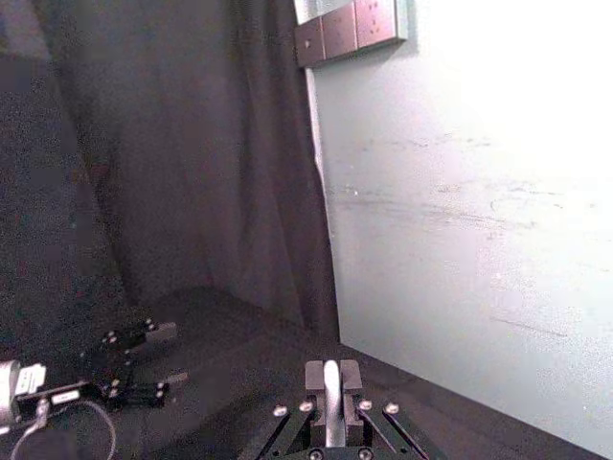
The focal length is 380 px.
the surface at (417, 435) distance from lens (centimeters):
11.6
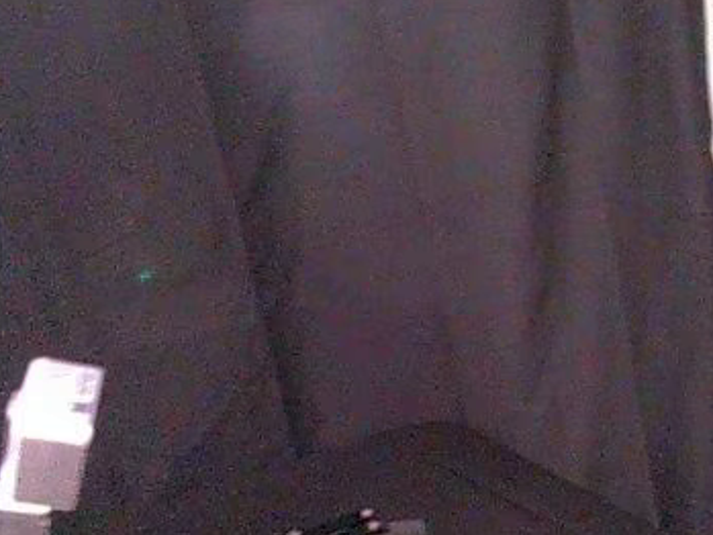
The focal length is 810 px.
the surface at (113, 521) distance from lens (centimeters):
80.6
